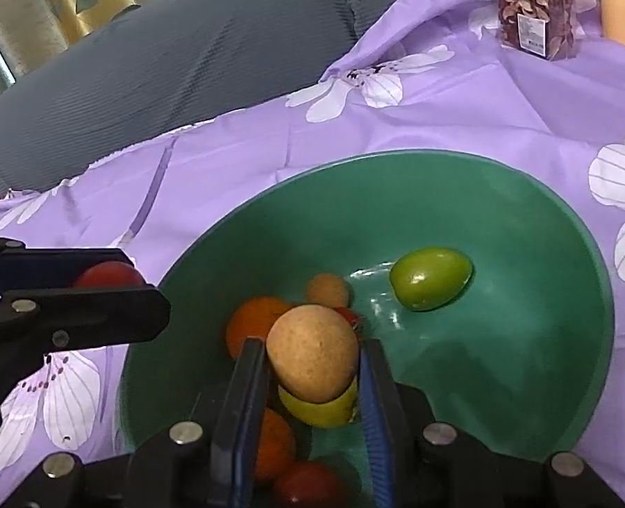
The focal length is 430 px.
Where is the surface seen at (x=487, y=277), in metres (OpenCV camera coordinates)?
(0.094, 0.013, 0.217)

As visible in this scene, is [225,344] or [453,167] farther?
[225,344]

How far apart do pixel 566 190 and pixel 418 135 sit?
128 mm

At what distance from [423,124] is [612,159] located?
0.525 feet

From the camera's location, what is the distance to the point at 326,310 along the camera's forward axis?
0.115m

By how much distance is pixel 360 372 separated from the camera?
0.112m

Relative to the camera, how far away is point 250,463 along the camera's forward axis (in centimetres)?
8.1

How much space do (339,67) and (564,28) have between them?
0.312 metres

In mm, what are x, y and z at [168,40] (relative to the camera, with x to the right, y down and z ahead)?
(-222, -326, 571)

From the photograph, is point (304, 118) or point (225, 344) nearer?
point (225, 344)

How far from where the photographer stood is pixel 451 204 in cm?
21.7

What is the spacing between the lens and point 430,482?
6.9 centimetres

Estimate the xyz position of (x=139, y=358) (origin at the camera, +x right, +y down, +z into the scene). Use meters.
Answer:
(-0.079, 0.048, 0.180)

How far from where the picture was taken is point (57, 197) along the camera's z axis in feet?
1.801

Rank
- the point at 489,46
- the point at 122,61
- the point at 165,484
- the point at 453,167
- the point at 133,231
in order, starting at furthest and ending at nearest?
1. the point at 122,61
2. the point at 489,46
3. the point at 133,231
4. the point at 453,167
5. the point at 165,484

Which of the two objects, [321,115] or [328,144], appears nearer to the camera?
[328,144]

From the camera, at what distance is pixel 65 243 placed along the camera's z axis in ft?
1.431

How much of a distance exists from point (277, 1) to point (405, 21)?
0.618ft

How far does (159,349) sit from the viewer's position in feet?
0.636

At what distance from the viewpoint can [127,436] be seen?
0.462 ft

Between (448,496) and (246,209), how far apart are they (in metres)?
0.196

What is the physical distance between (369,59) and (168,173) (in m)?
0.305

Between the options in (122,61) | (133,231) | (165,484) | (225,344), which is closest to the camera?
(165,484)
